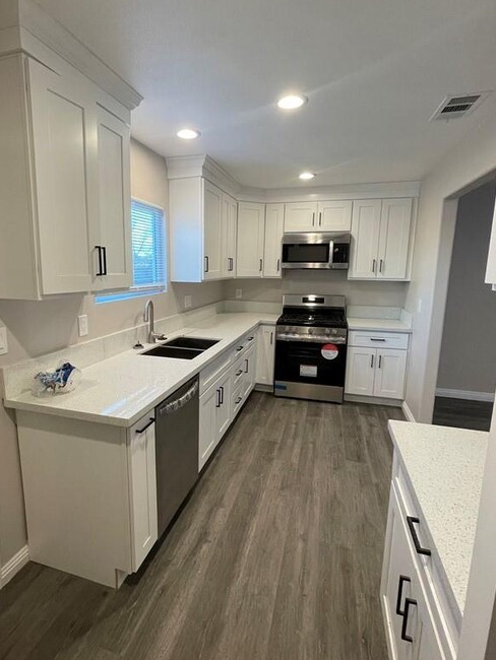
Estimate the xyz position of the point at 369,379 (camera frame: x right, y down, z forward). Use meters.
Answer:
(1.37, 0.56, 4.10)

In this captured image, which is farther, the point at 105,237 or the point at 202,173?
the point at 202,173

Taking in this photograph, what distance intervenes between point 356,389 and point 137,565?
3.09 meters

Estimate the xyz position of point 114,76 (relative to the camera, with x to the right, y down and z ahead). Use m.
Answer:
(-0.68, -1.27, 1.67)

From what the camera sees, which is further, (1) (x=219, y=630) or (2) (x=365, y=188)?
(2) (x=365, y=188)

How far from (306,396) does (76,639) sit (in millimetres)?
3167

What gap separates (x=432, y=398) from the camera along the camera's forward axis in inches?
134

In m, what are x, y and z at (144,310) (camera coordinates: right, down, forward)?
(-0.88, -0.17, 2.83)

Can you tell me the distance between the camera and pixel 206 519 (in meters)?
2.19

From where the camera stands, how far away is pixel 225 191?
3.83m

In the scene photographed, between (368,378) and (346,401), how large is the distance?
407mm

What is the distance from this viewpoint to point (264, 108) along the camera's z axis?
82.5 inches

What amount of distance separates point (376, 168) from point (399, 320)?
188 centimetres

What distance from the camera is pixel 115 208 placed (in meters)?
1.92

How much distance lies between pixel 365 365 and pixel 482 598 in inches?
140

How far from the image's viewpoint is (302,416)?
12.4 feet

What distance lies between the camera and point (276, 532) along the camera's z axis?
83.6 inches

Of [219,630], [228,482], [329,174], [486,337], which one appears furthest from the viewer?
[486,337]

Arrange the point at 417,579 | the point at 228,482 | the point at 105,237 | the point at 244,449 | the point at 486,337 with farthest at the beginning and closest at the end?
the point at 486,337
the point at 244,449
the point at 228,482
the point at 105,237
the point at 417,579

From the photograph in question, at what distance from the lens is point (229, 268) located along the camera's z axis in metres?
4.17

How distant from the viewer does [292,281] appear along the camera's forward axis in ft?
15.9

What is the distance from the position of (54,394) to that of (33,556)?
934 mm
